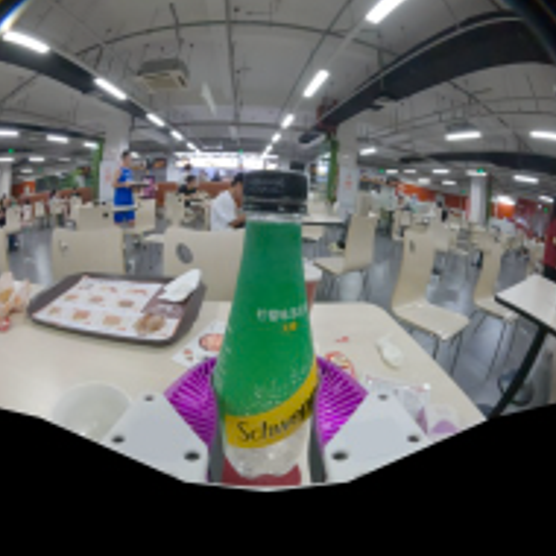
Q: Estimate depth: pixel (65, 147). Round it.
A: 4.8 meters
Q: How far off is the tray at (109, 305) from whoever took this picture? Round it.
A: 0.5 meters
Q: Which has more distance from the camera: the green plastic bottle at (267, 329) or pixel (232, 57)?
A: pixel (232, 57)
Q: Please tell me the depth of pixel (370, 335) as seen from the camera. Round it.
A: 0.5 meters
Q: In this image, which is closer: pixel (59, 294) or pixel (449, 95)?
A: pixel (59, 294)
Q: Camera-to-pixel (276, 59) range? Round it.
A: 3.2 meters
